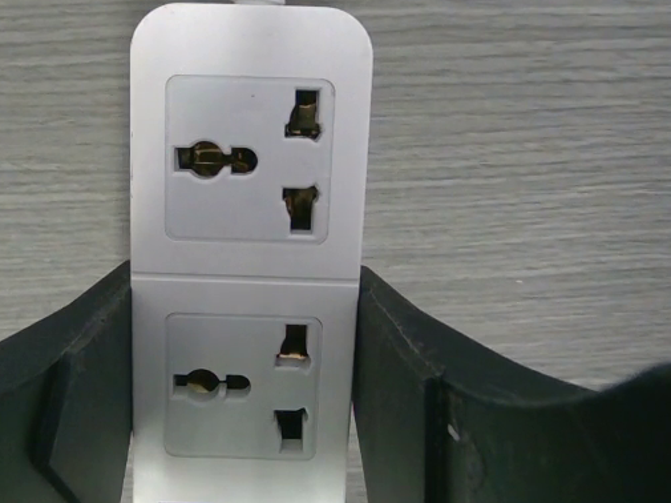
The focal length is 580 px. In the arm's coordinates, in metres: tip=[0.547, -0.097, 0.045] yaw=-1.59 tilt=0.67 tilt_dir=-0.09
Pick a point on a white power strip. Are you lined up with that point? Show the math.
White power strip: pixel (251, 72)
Where the gripper would land if lowered vertically: (243, 275)
Gap right in the image ~ 0.001 m
Gap up in the image ~ 0.050 m
Image right, in the arm's axes = (cos(yaw), sin(yaw)) = (cos(-1.59), sin(-1.59)) = (-0.019, -1.000)
Image up, in the arm's axes = (-sin(yaw), cos(yaw)) = (1.000, -0.019)
Move = gap right * image right + gap up * image up = 0.001 * (-0.019, -1.000) + 0.050 * (1.000, -0.019) = (0.050, -0.002) m
Goal = tip + move = (0.547, -0.097) + (0.050, -0.002) = (0.597, -0.099) m
Length of the move = sqrt(0.050**2 + (-0.002)**2) = 0.050 m
Lined up (within 0.02 m)? 0.050 >= 0.02, so no
